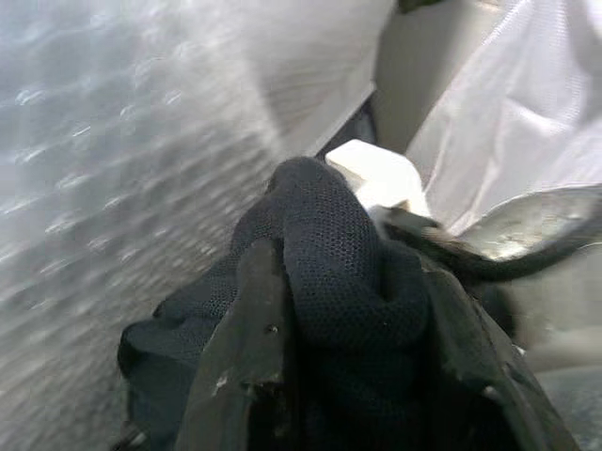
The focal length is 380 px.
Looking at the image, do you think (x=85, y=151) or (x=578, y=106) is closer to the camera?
(x=85, y=151)

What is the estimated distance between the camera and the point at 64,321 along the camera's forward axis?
10.9cm

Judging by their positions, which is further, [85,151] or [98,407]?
[98,407]

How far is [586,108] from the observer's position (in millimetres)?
332

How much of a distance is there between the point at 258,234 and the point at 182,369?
0.043 metres

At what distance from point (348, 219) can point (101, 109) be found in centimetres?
5.8

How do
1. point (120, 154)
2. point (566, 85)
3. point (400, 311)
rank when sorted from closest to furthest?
point (400, 311)
point (120, 154)
point (566, 85)

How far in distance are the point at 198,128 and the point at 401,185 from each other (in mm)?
72

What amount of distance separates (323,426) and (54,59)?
0.279ft

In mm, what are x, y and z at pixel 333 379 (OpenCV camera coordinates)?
(5, 28, 70)

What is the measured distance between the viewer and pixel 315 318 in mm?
68

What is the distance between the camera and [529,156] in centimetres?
37.0

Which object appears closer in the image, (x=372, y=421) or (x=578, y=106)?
(x=372, y=421)

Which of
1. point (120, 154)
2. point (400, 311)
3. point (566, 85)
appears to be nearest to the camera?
point (400, 311)

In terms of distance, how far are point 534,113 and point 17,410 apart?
1.373ft

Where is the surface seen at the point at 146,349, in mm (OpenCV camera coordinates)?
(-45, 35, 108)

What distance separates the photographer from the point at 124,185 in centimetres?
9.8

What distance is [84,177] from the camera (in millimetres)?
87

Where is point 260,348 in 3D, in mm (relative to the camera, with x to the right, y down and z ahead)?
(-7, 19, 61)

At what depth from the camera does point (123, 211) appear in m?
0.103

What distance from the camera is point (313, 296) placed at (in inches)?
2.72

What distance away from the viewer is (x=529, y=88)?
352mm
